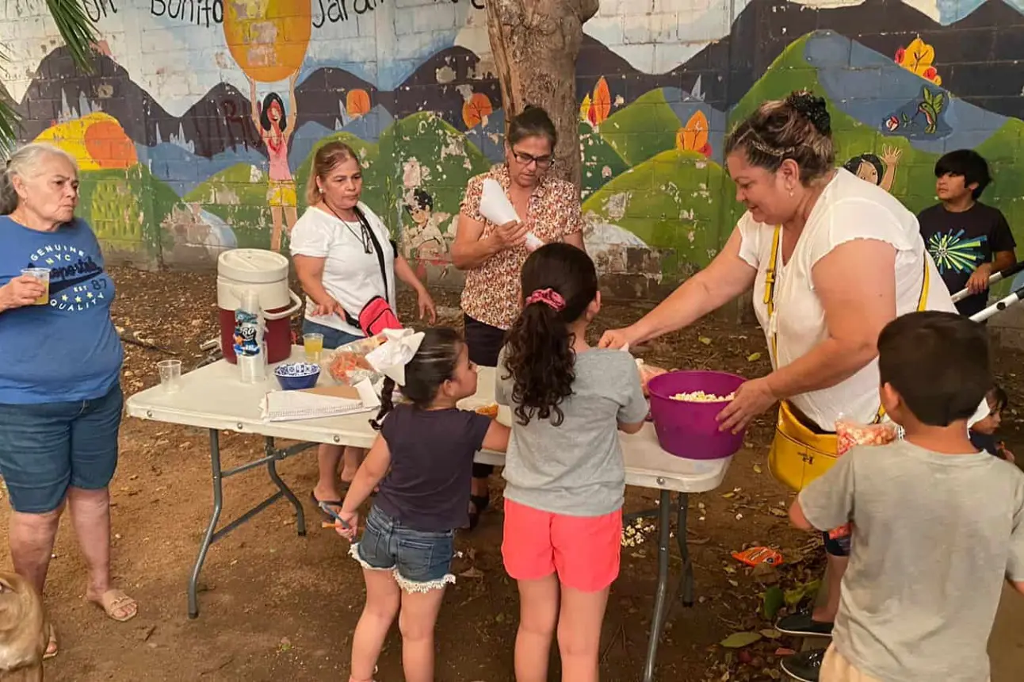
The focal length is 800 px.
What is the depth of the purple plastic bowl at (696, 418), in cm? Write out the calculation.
Opposite edges: (648, 381), (743, 381)
Real size: about 26.1 cm
Size in pixels = 743 - 648 = 95 px
Depth = focal length * real size / size in pixels = 800 * 26.1 / 95 = 219.8 cm
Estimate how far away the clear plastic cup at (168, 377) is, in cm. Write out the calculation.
Opposite edges: (170, 359), (170, 392)
Real size: about 11.9 cm
Size in pixels = 392 - 359 = 33 px
Depth = focal length * real size / size in pixels = 800 * 11.9 / 33 = 288.5 cm
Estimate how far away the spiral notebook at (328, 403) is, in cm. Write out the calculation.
Opposite edges: (262, 410), (377, 395)
Real size: about 38.3 cm
Size in pixels = sqrt((377 - 262)^2 + (410 - 395)^2) = 116 px
Depth = focal length * real size / size in pixels = 800 * 38.3 / 116 = 264.1 cm
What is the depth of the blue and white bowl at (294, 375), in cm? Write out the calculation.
Opposite edges: (274, 375), (320, 371)
Real size: about 16.0 cm
Size in pixels = sqrt((320 - 274)^2 + (375 - 371)^2) = 46 px
Depth = focal length * real size / size in pixels = 800 * 16.0 / 46 = 278.3 cm
